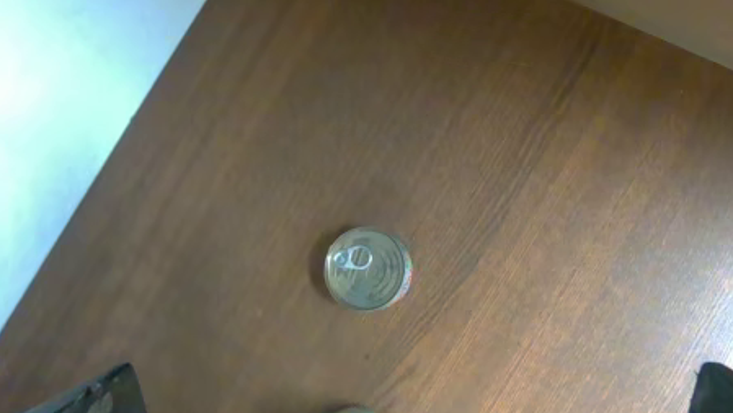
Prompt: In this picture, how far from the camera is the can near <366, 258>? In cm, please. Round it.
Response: 48cm from the camera.

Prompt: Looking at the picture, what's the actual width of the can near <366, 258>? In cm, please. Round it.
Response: It measures about 8cm.

